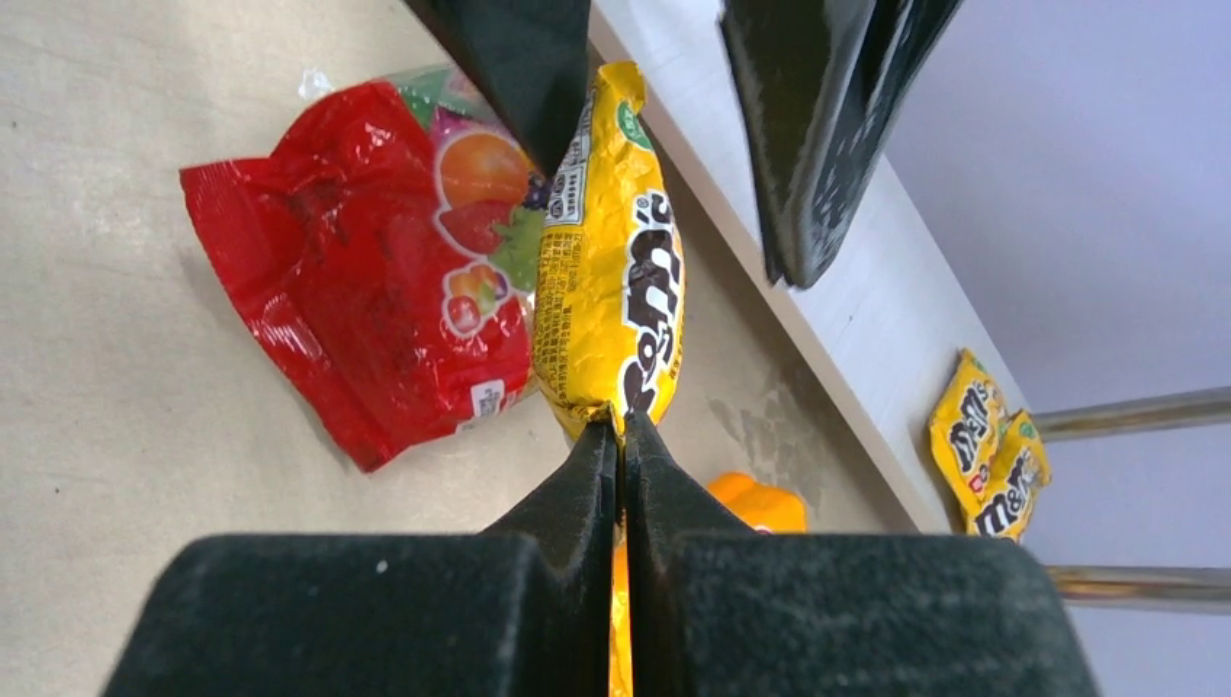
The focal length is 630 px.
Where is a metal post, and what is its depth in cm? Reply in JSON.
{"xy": [1186, 410], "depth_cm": 43.7}
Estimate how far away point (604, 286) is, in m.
0.147
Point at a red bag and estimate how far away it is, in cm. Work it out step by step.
Pixel: (369, 231)
Edges: (316, 104), (476, 417)
Apparent size = √((476 − 316)² + (417 − 104)²) = 352 px
Physical size ≈ 12.7 cm
Depth = focal length × physical size ÷ apparent size = 630 × 12.7 ÷ 352 = 22.7 cm
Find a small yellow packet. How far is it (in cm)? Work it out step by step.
Pixel: (608, 298)
Edges: (540, 248), (681, 254)
Apparent size = √((681 − 540)² + (254 − 248)²) = 141 px
Physical size ≈ 3.5 cm
Depth = focal length × physical size ÷ apparent size = 630 × 3.5 ÷ 141 = 15.6 cm
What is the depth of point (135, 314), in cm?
22.2
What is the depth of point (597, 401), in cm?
13.8
